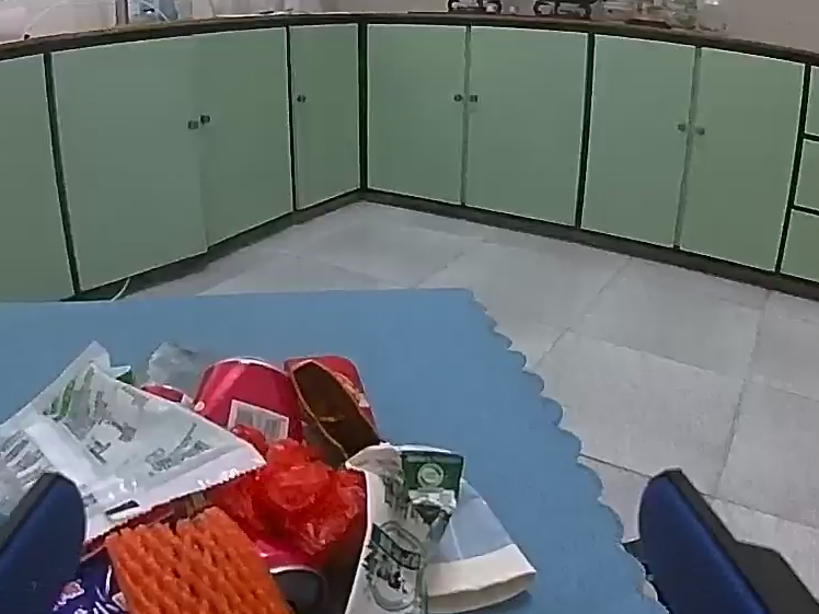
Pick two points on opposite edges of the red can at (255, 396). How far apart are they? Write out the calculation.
True span ~ 5.7 cm
Edges: (201, 381), (298, 409)
Span in the image = sqrt((298 - 201)**2 + (409 - 381)**2) = 101 px
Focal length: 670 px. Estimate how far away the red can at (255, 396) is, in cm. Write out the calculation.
Distance from the camera = focal length * true span / span in the image = 670 * 5.7 / 101 = 37.8 cm
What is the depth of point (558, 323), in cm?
174.4
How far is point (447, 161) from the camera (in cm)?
251.8
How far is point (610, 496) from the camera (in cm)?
111.1
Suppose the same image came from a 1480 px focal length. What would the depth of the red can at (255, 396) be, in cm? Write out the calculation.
Distance from the camera = focal length * true span / span in the image = 1480 * 5.7 / 101 = 83.5 cm
